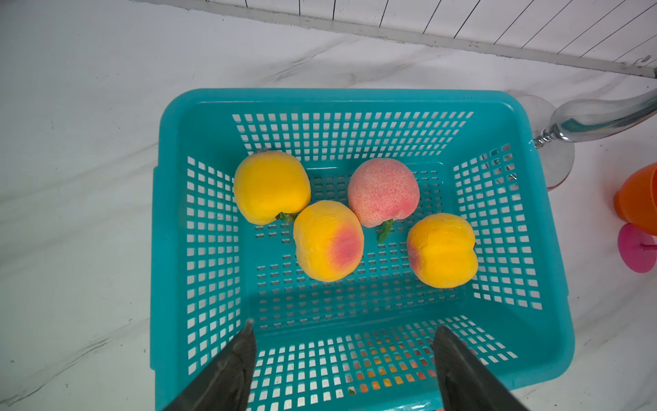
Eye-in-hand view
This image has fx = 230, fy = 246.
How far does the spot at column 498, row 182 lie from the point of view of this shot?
Depth: 10.5in.
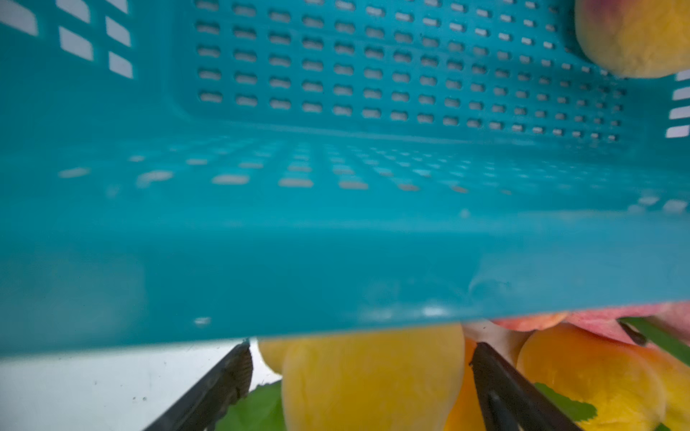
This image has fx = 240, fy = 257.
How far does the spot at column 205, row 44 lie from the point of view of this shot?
Depth: 4.1in.
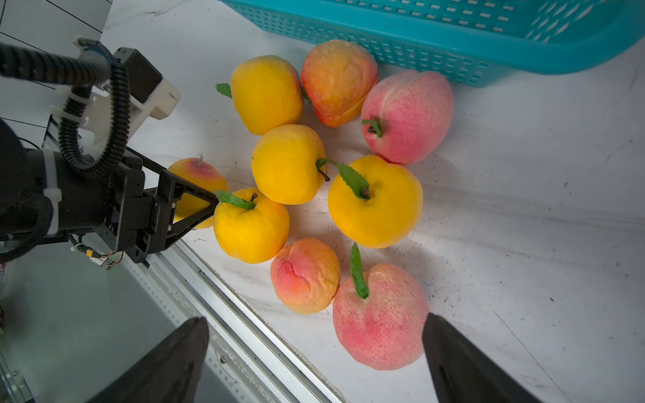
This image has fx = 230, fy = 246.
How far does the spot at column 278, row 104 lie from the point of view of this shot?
Depth: 8.7in.
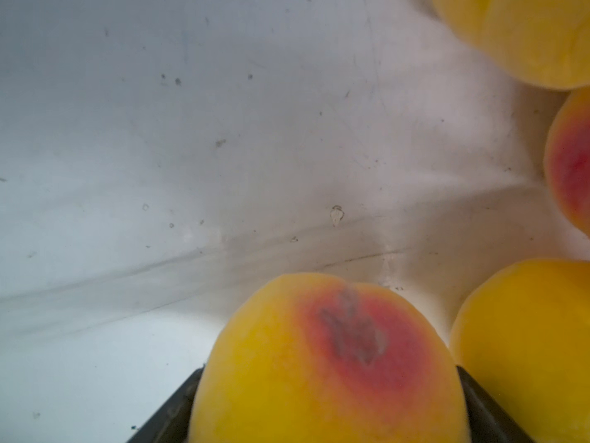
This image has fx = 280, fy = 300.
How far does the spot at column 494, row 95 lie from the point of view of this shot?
Depth: 3.7in.
